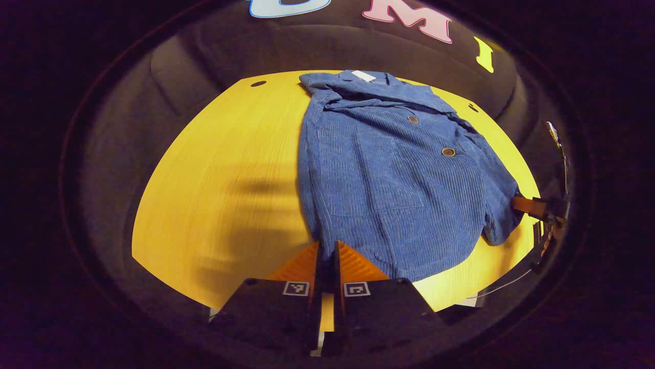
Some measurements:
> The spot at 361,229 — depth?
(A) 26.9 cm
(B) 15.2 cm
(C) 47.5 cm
(B)
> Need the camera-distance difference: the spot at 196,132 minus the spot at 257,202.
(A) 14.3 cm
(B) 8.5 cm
(B)
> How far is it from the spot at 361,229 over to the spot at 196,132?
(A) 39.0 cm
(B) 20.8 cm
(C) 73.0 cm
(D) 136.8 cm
(A)
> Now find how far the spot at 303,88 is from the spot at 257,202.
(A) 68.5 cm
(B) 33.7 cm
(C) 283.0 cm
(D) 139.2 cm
(B)
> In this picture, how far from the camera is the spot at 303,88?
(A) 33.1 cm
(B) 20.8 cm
(A)
